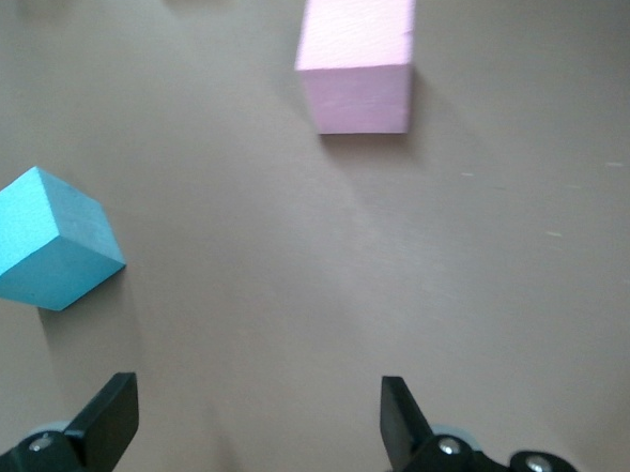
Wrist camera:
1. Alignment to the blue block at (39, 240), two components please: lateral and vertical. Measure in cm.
13.6 centimeters left and 4.7 centimeters up.
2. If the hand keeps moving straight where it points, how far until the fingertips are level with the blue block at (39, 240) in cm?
8.4 centimeters.
